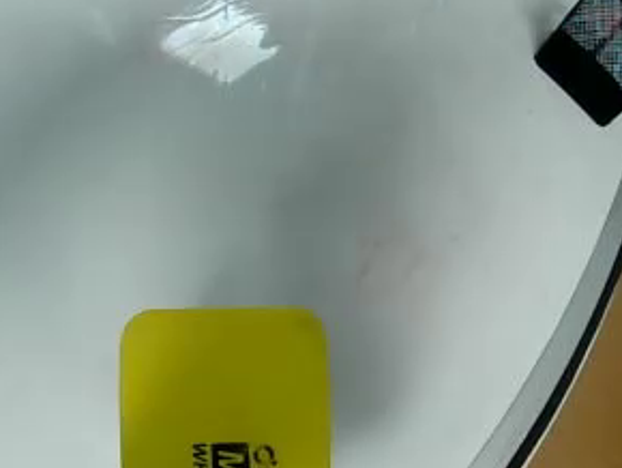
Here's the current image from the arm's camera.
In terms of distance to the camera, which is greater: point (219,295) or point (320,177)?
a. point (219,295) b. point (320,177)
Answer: b. point (320,177)
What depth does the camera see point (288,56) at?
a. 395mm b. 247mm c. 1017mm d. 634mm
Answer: b. 247mm
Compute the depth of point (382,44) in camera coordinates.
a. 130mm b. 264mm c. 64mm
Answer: b. 264mm
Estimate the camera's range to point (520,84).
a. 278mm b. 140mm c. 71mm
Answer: a. 278mm
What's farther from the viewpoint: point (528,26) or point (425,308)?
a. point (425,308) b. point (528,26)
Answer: b. point (528,26)
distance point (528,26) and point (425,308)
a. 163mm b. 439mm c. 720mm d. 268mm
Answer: d. 268mm
